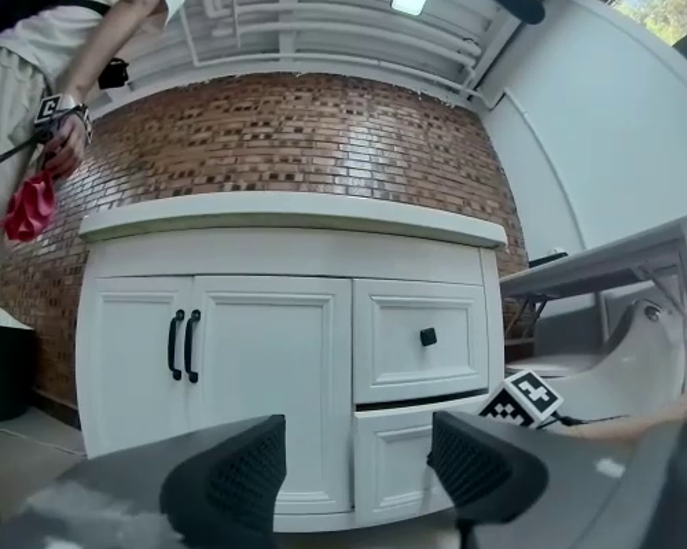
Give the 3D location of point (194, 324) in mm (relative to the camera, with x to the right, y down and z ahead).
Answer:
(-267, 82, 319)

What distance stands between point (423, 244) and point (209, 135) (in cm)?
145.4

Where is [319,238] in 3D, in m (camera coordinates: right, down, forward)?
(-0.045, -0.068, 0.386)

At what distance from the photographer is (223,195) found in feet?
1.15

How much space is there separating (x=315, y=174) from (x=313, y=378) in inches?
38.48

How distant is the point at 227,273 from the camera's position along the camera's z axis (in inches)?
13.79

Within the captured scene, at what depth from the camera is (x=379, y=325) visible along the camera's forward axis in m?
0.35

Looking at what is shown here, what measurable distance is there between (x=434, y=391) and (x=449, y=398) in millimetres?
45

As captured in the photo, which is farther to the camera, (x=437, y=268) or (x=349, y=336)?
(x=437, y=268)

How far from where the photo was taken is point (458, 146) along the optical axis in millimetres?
1223

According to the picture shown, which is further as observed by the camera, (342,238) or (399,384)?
(342,238)

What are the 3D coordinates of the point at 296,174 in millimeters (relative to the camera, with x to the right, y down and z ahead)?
(-238, -505, 1007)

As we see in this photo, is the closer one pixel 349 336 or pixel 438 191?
pixel 349 336

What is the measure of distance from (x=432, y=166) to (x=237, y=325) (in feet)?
4.21

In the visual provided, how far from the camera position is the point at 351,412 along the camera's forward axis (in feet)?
0.98

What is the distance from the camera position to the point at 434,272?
39.2 cm

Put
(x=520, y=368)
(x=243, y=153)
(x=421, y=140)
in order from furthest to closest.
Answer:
(x=421, y=140) > (x=243, y=153) > (x=520, y=368)

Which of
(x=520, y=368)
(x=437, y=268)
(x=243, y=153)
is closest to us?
(x=437, y=268)

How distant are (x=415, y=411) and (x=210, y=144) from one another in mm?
1567

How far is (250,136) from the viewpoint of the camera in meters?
1.08

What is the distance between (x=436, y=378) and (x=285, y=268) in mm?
342

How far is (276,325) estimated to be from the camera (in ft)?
1.10

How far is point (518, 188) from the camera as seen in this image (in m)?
1.12
